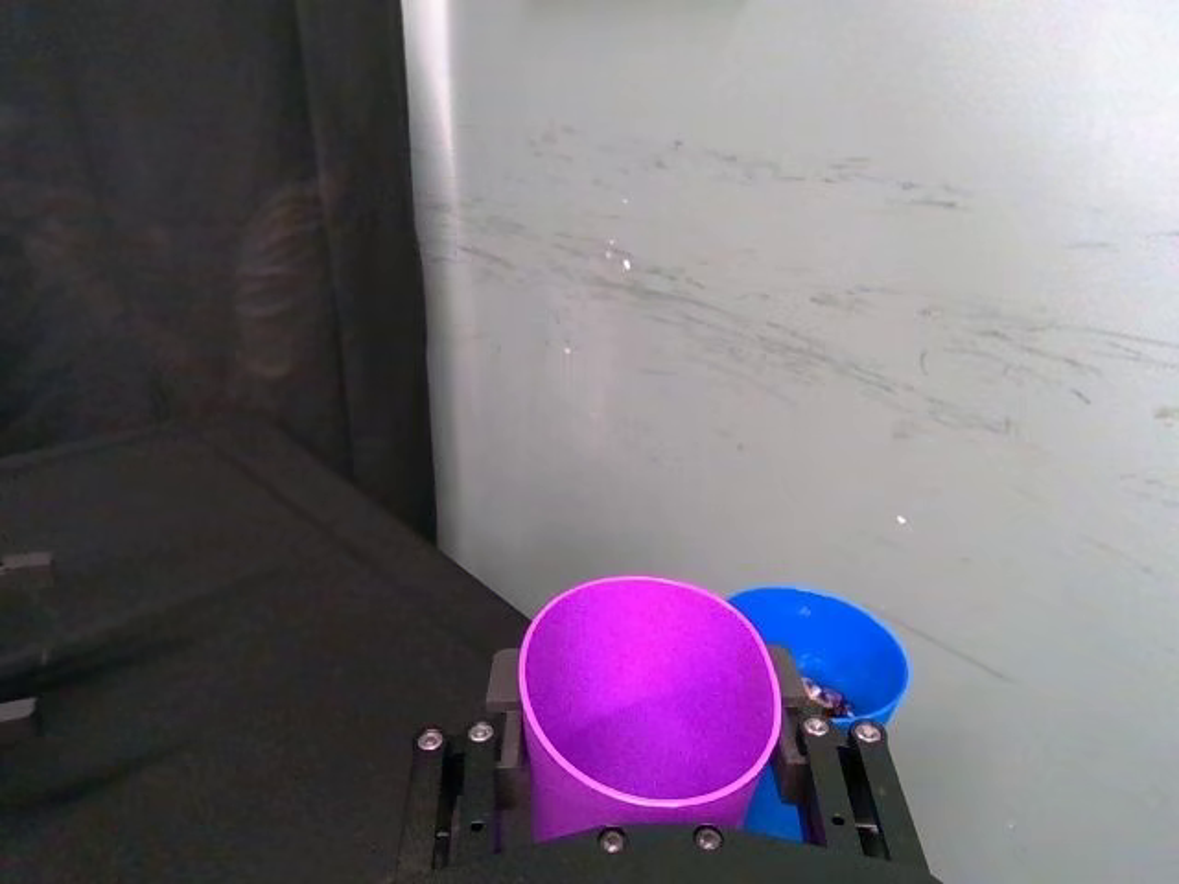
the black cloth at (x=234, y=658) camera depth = 0.456 m.
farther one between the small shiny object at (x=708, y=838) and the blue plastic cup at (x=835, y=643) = The blue plastic cup.
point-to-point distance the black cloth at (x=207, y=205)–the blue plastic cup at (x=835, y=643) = 0.723 m.
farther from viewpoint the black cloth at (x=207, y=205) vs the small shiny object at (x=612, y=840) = The black cloth.
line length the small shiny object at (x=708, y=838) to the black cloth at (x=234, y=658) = 0.444 m.
